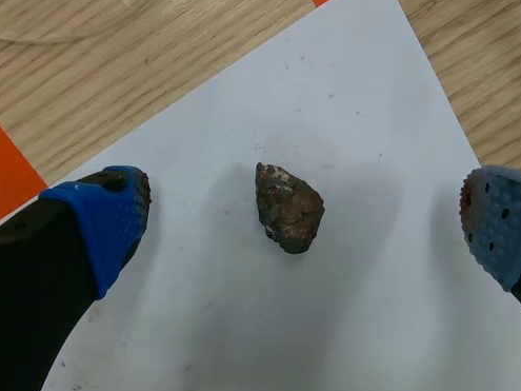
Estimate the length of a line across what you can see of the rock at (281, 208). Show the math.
Real size: about 2.0 cm
Edges: (256, 193), (317, 229)
Apparent size = sqrt((317 - 256)^2 + (229 - 193)^2) = 71 px
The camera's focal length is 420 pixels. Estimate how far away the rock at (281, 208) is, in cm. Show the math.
Depth = focal length * real size / apparent size = 420 * 2.0 / 71 = 11.8 cm
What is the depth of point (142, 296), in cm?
13.3
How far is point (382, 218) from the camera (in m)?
0.136
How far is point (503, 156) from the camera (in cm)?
13.5
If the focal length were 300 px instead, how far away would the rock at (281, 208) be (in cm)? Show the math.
Depth = focal length * real size / apparent size = 300 * 2.0 / 71 = 8.5 cm
